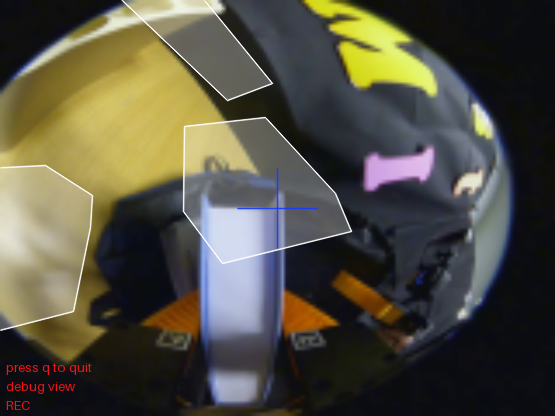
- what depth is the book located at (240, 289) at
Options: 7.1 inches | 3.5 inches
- 3.5 inches
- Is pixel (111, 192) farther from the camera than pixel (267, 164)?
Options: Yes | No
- No
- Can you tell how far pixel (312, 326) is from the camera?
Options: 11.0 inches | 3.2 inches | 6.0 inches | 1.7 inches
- 3.2 inches
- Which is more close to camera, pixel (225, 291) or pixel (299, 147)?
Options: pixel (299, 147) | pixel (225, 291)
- pixel (225, 291)
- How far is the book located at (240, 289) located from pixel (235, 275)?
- 0.4 inches
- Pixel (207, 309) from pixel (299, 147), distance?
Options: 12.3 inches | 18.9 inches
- 18.9 inches
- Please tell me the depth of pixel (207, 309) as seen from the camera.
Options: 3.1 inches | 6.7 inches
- 3.1 inches
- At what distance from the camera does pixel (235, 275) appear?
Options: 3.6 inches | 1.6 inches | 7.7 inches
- 3.6 inches
